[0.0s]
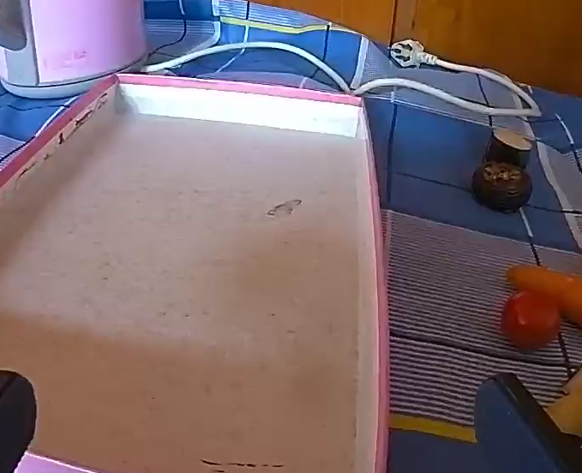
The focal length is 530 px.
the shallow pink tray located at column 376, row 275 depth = 8 inches
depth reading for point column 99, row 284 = 9 inches
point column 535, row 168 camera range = 16 inches
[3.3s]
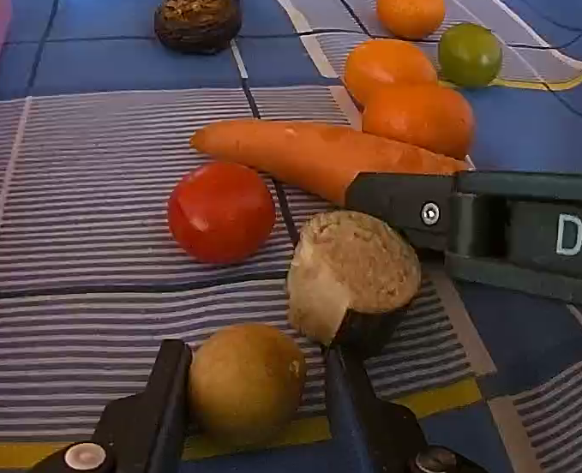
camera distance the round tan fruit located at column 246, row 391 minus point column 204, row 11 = -5 inches
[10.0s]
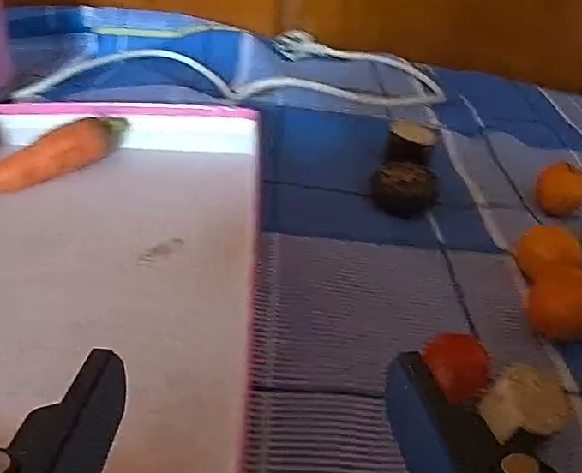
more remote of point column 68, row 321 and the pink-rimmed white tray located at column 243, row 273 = The pink-rimmed white tray located at column 243, row 273
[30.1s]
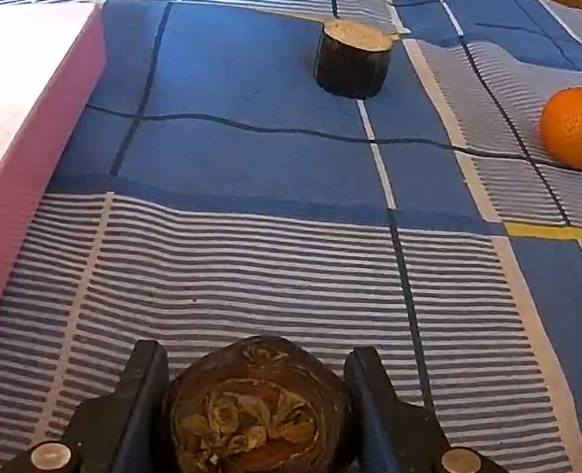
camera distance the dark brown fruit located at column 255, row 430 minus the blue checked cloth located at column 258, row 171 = -4 inches
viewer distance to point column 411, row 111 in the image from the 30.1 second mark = 9 inches
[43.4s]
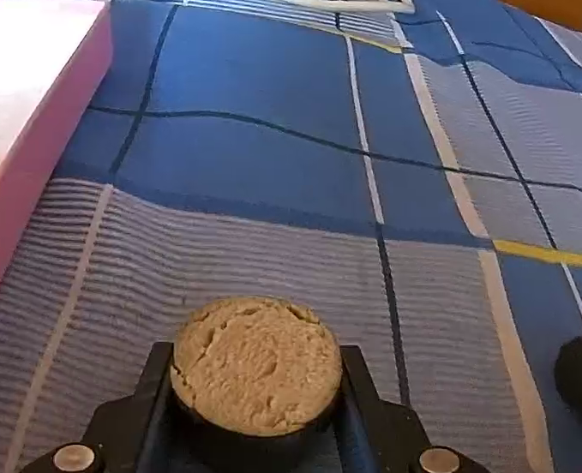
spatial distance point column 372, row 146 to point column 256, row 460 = 6 inches
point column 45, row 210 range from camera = 6 inches
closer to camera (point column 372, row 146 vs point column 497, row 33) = Point column 372, row 146
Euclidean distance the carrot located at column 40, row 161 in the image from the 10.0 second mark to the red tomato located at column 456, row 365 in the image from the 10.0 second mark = 10 inches
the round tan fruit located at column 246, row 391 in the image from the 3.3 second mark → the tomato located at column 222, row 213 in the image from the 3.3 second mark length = 2 inches
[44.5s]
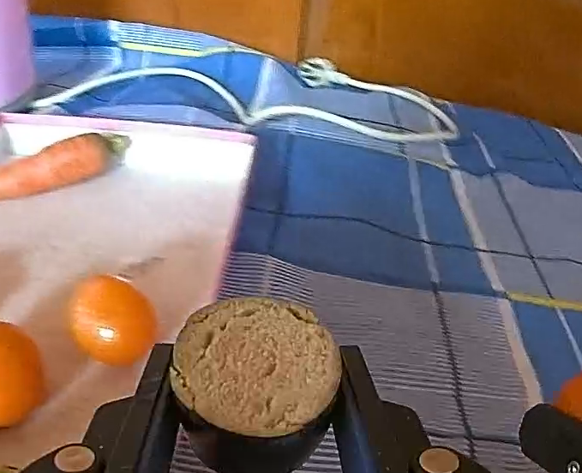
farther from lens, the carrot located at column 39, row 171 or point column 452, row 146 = Point column 452, row 146
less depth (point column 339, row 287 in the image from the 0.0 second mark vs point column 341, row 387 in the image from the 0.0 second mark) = Point column 341, row 387 in the image from the 0.0 second mark
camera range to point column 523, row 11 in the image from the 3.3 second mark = 14 inches
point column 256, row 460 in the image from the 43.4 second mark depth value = 4 inches
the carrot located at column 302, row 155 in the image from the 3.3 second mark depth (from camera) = 7 inches
